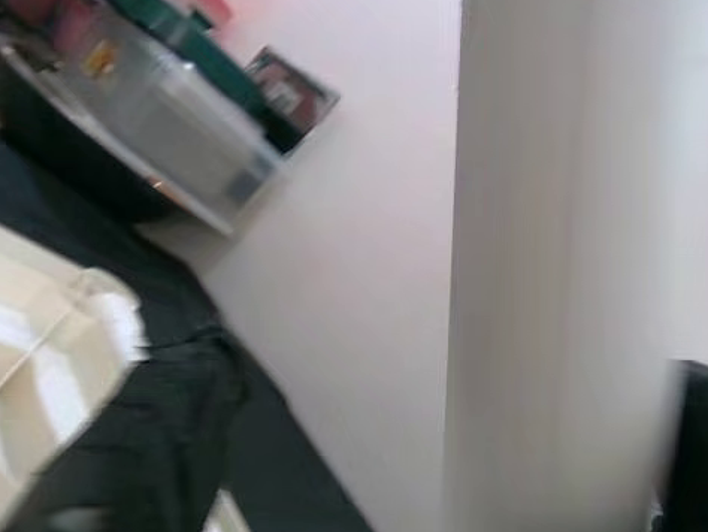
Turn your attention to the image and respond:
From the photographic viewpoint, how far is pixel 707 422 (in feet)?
0.228

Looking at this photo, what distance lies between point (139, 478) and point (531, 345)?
47 mm

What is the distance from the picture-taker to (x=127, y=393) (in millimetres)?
78

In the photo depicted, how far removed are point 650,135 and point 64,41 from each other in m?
1.159

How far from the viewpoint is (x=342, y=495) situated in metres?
0.694

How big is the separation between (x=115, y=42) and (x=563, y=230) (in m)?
0.963

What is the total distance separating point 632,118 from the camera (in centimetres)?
6.5

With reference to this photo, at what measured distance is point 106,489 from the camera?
65 mm

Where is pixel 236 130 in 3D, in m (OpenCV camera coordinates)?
(-0.170, -0.198, 0.913)

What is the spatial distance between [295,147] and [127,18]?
0.983ft

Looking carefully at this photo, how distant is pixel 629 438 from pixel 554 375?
13 mm

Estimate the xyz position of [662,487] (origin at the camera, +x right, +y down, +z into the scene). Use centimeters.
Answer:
(4.0, 2.9, 7.5)

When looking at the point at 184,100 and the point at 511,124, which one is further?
the point at 184,100

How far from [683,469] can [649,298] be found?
23 millimetres

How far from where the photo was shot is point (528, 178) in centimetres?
6.9

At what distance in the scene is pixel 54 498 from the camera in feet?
0.209

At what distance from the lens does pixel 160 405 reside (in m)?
0.075

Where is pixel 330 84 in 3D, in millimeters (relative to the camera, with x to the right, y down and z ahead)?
(-38, -311, 1062)

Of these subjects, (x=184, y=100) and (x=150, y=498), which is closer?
(x=150, y=498)

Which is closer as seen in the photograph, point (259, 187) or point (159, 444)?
point (159, 444)

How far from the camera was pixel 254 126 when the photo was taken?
96.4 cm
